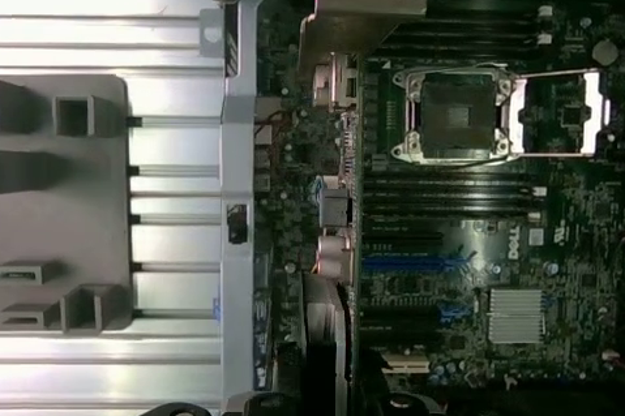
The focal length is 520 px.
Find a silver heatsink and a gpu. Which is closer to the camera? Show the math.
Silver heatsink: at (516, 314), depth: about 41.1 cm
Gpu: at (326, 382), depth: about 13.3 cm
Compare the depths: 13.3 < 41.1
Closer to the camera: gpu
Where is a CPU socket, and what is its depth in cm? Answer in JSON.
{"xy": [453, 115], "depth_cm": 39.9}
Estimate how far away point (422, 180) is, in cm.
40.3
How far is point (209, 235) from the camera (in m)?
0.425
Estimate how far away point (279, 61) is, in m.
0.395
